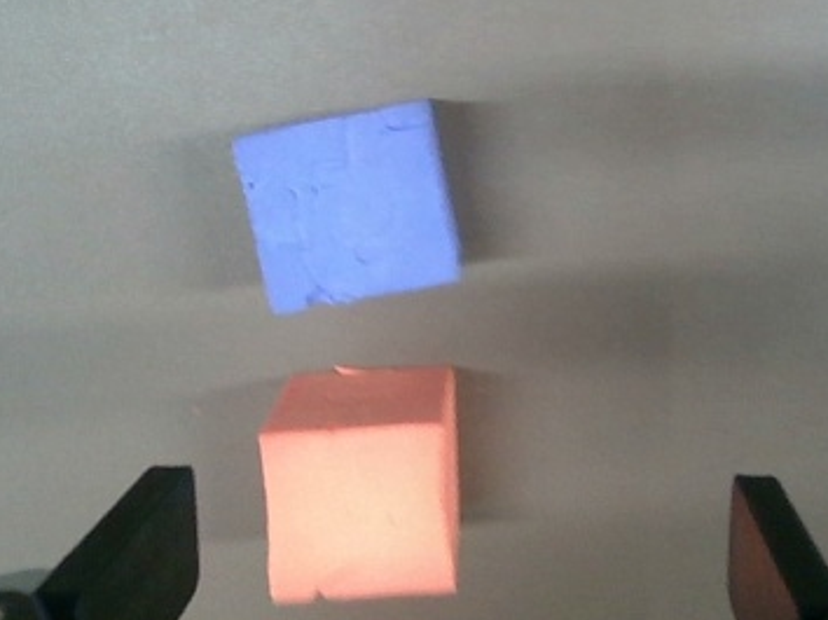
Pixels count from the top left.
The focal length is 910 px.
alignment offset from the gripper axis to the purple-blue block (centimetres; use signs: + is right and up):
[-4.6, 4.7]
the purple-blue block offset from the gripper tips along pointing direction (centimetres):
12.8
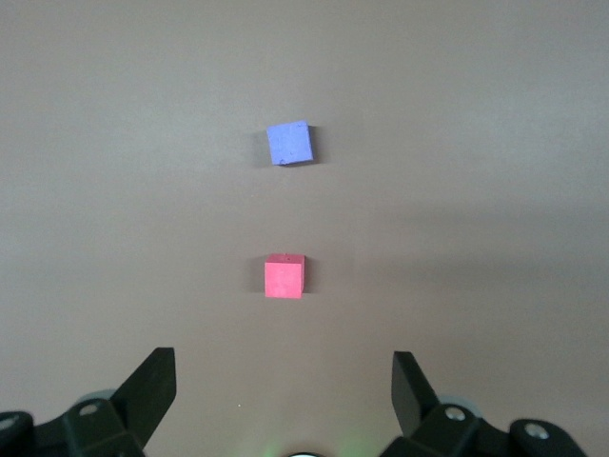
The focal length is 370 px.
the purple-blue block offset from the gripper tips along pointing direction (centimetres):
41.4
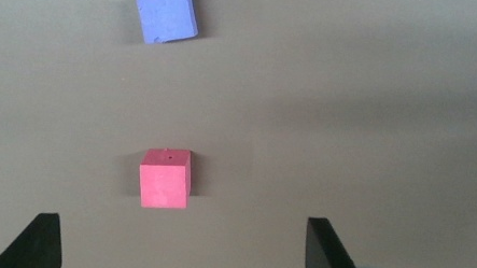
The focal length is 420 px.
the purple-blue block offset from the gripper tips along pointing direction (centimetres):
34.9
